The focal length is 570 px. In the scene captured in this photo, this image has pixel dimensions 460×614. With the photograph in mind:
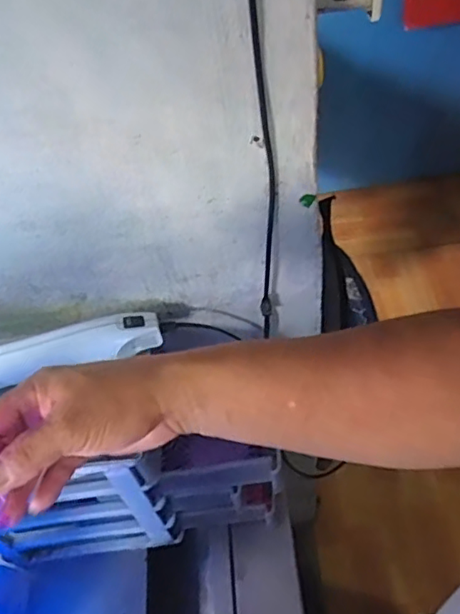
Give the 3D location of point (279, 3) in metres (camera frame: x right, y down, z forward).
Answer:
(0.033, -0.207, 0.368)

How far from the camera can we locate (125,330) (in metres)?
0.59

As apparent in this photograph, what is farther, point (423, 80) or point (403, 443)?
point (423, 80)

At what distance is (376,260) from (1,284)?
1.26 m

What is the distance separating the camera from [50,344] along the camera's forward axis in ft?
1.92

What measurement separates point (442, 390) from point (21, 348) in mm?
406

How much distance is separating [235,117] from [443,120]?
4.551 ft

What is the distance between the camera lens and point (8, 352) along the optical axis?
0.58m

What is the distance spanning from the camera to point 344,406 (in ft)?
1.19

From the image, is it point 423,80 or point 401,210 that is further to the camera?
point 401,210

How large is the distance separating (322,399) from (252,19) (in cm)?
25.5

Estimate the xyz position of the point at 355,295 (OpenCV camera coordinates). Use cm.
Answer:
(35.0, -3.2, 157.7)

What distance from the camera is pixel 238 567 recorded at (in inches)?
28.95

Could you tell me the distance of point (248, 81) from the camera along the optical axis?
411mm

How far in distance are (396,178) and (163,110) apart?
5.139 feet

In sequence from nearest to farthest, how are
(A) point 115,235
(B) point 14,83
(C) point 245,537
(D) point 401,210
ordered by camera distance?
1. (B) point 14,83
2. (A) point 115,235
3. (C) point 245,537
4. (D) point 401,210

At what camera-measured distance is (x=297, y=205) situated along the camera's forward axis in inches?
20.57

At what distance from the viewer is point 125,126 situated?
43.2 cm

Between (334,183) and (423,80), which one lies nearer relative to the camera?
(423,80)

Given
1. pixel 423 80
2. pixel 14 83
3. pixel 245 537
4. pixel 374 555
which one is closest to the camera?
pixel 14 83

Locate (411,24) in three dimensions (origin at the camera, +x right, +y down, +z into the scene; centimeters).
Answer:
(44.3, -68.9, 130.5)

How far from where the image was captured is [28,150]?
44.4cm

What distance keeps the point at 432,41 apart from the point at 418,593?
4.097 ft
